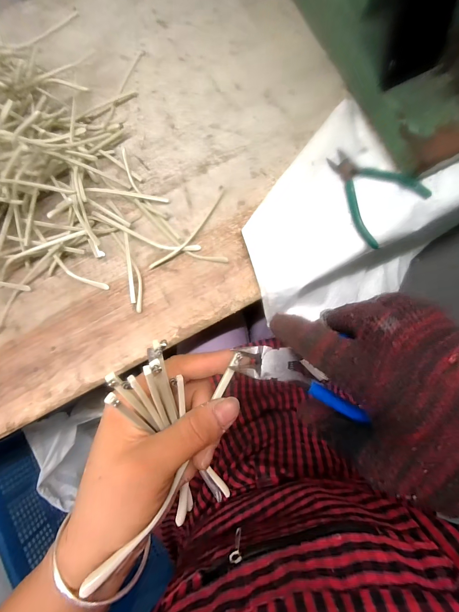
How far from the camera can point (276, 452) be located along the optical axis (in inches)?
13.97

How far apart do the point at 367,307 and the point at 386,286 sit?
448 millimetres

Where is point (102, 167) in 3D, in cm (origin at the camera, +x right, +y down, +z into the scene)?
(-16.6, -18.2, 35.4)

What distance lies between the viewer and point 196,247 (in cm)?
33.4

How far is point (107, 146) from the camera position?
0.35 m

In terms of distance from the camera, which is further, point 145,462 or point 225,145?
point 225,145

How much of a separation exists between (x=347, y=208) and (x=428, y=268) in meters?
1.18

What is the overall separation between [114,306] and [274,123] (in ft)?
1.04

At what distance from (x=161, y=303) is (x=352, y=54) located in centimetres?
38.9

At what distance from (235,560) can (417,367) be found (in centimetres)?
19.7

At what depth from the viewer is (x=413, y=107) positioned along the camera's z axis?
0.31 metres

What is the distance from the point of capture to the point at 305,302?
426 mm

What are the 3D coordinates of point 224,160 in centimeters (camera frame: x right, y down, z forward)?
(-0.6, -19.1, 35.5)

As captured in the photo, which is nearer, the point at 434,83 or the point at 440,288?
the point at 434,83

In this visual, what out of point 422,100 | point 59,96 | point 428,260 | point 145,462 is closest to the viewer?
point 145,462

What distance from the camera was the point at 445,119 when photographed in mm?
307

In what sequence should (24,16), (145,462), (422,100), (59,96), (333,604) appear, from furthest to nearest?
(24,16)
(59,96)
(422,100)
(333,604)
(145,462)

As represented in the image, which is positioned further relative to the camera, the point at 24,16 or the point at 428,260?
the point at 428,260

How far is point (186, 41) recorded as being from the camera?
0.38 m

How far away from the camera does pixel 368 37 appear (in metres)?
0.31

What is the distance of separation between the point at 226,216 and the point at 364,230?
0.556ft

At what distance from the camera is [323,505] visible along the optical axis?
0.24m

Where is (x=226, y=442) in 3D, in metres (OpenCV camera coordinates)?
(-0.004, 0.193, 0.383)
